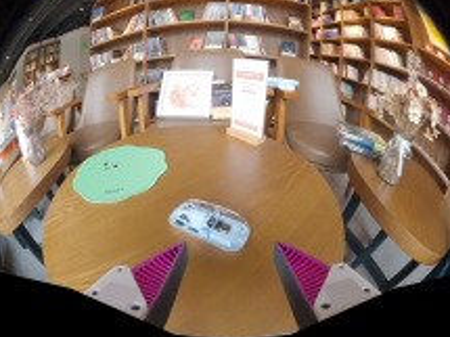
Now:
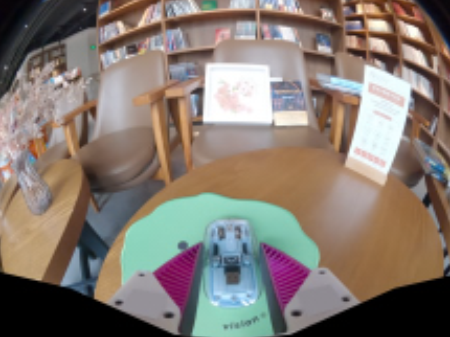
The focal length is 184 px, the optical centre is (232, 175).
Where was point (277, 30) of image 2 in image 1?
[243, 39]
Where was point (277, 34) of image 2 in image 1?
[242, 43]
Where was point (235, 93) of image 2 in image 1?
[184, 93]
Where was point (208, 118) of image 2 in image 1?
[161, 113]
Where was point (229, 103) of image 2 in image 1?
[178, 101]
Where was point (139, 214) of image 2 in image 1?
[93, 155]
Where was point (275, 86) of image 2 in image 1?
[216, 87]
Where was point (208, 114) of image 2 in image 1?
[161, 109]
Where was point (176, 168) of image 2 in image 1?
hidden
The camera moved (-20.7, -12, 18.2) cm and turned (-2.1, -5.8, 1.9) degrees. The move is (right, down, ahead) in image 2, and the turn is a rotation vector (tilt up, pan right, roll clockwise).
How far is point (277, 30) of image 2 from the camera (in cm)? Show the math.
Same point in image 1: (243, 39)
Lens distortion: too large to triangulate
Estimated depth ~ 123.8 cm
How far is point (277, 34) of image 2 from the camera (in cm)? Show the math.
Same point in image 1: (242, 43)
Lens distortion: too large to triangulate
Estimated depth ~ 126.4 cm
